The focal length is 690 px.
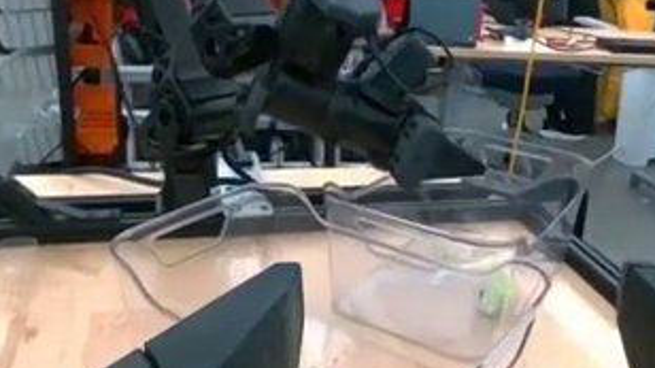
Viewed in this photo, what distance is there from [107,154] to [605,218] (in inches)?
83.21

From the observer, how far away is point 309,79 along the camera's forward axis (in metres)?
0.558

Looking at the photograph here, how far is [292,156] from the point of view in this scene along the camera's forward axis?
97.37 inches

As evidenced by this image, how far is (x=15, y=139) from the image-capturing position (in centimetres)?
308.4

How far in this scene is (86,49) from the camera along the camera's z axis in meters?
2.675

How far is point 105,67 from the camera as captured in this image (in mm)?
2685

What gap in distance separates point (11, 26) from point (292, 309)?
296.8cm

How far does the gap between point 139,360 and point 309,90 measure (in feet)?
1.625

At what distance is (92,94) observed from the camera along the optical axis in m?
2.701

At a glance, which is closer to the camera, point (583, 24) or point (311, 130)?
point (311, 130)

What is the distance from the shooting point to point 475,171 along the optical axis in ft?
1.954

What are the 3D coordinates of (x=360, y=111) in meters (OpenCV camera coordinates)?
(0.029, -0.060, 0.569)

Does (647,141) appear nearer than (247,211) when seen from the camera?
No

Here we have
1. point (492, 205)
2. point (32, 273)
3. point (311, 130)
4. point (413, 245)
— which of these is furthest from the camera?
point (492, 205)

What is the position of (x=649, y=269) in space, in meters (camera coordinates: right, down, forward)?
(0.046, 0.012, 0.094)

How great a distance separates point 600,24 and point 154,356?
10.530 feet

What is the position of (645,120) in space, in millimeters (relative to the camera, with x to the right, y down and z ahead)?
(1656, -331, 3414)

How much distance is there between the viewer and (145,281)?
0.620m

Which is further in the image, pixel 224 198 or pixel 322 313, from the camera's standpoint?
pixel 224 198

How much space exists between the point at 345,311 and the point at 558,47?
216.0 cm

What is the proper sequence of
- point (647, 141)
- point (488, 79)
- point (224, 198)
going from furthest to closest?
point (647, 141) > point (488, 79) > point (224, 198)

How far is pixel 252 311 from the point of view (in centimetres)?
8.6

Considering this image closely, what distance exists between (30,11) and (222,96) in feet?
7.786
